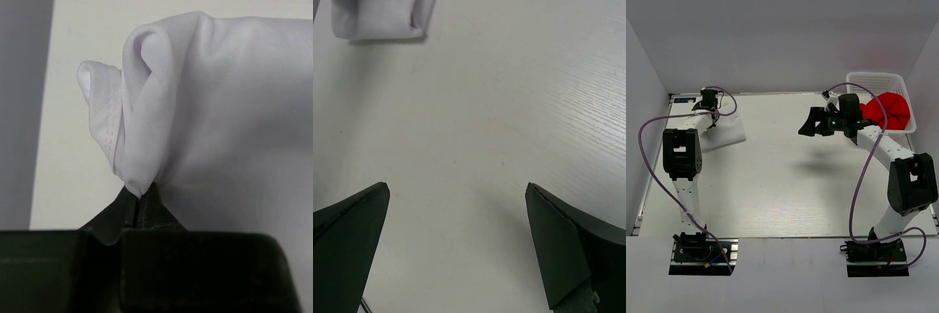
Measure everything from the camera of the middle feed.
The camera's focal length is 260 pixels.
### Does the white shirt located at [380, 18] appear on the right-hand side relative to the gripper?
no

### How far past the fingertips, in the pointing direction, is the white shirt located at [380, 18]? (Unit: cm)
32.1 centimeters

